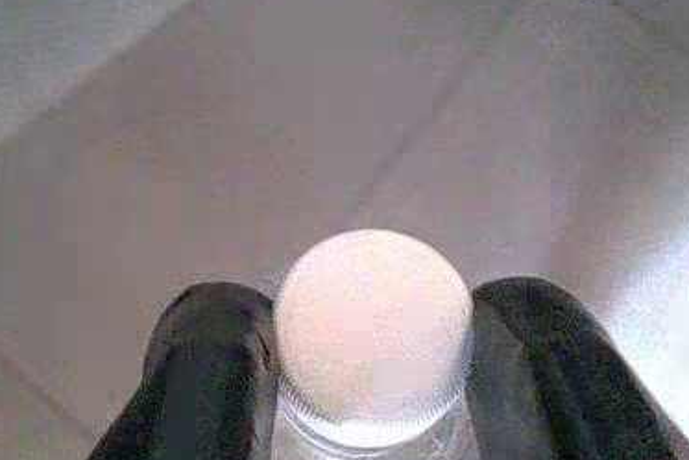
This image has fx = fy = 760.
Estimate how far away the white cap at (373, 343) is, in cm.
9.9
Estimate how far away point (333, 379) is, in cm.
9.2
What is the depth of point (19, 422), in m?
0.69
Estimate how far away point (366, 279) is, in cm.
9.7
